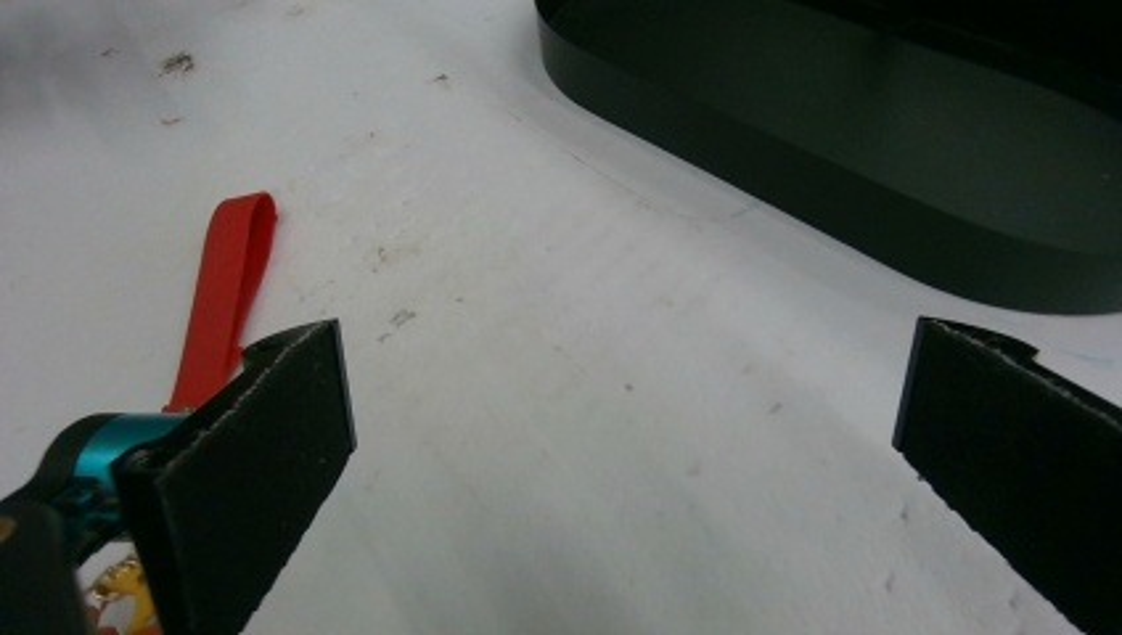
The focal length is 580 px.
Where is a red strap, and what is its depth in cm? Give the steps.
Pixel: (239, 234)
Opposite edges: (194, 297), (248, 310)
Size in the image = √((248 − 194)² + (310 − 297)²) = 56 px
Real size ≈ 1.9 cm
Depth = focal length × real size ÷ size in the image = 580 × 1.9 ÷ 56 = 19.7 cm
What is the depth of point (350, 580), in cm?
15.6
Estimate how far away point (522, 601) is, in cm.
14.9
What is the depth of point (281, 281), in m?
0.220
